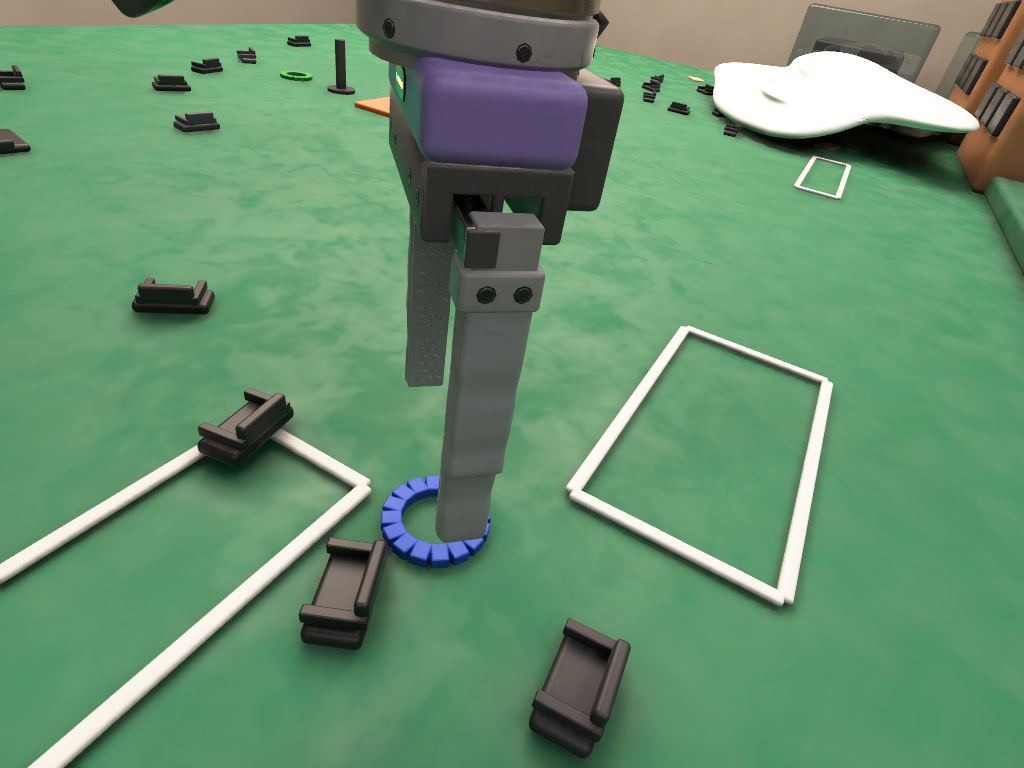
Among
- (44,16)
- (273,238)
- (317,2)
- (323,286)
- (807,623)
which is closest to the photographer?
(807,623)

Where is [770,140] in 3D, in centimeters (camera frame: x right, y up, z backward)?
(50.9, 48.0, -114.8)

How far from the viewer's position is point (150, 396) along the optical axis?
321mm

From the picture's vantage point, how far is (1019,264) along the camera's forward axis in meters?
0.72

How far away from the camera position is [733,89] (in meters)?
1.30

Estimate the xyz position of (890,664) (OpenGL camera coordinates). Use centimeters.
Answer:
(16.5, -12.2, -25.4)

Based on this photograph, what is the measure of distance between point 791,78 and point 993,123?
16.29 inches

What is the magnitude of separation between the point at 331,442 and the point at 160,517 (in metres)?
0.09

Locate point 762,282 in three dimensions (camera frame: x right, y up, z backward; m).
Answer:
(0.246, 0.100, -0.573)

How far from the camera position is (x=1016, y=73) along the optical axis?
108.1 centimetres

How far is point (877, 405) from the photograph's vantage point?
0.42 metres

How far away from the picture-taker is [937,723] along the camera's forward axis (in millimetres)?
235

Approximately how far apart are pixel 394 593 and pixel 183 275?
1.026 feet

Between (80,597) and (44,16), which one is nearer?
(80,597)

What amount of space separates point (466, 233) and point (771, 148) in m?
1.15

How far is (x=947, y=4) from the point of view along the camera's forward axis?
2150mm

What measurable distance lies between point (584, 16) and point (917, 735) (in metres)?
0.28

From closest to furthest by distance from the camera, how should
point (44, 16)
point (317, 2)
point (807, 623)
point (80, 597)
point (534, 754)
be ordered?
point (534, 754)
point (80, 597)
point (807, 623)
point (44, 16)
point (317, 2)

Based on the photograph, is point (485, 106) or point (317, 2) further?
point (317, 2)

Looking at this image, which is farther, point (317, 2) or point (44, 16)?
point (317, 2)

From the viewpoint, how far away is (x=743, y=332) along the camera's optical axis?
1.583ft

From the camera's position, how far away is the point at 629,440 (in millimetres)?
350

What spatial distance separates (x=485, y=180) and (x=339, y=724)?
0.19 m
